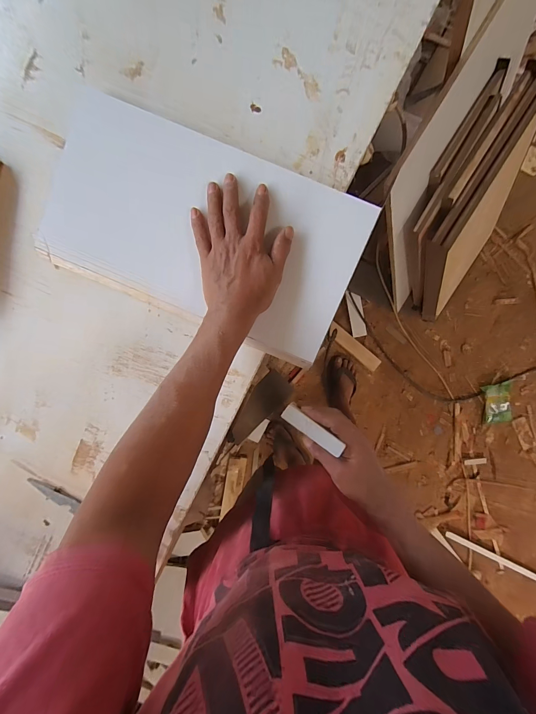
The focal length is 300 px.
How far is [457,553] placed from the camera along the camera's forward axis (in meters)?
1.219

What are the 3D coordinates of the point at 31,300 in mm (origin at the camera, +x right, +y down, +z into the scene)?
(-310, -75, 394)

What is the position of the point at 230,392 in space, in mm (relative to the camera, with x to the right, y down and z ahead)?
(-50, 47, 400)

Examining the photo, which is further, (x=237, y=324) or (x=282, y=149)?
(x=282, y=149)

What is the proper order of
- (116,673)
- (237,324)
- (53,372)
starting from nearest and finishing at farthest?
(116,673), (237,324), (53,372)

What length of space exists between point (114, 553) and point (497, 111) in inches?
35.07

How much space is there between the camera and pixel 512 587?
120.4 centimetres

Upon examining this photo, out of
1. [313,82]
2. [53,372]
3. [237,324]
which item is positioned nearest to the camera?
[237,324]

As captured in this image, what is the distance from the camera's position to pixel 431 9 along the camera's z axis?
13.43 inches

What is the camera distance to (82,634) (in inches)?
6.22

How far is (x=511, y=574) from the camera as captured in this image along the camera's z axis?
1.210m

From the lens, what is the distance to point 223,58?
35.9cm

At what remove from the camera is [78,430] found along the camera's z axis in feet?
1.359

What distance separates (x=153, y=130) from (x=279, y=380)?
2.964 feet

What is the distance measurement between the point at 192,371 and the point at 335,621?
8.93 inches

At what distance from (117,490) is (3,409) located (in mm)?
324

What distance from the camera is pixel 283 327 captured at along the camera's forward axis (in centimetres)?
36.6

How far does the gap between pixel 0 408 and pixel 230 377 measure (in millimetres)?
325

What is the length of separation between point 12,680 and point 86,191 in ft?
1.407

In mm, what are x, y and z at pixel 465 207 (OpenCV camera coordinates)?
(390, -296, 595)

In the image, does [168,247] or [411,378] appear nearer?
[168,247]

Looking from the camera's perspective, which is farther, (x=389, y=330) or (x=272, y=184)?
(x=389, y=330)

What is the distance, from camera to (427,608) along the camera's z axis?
0.223 meters
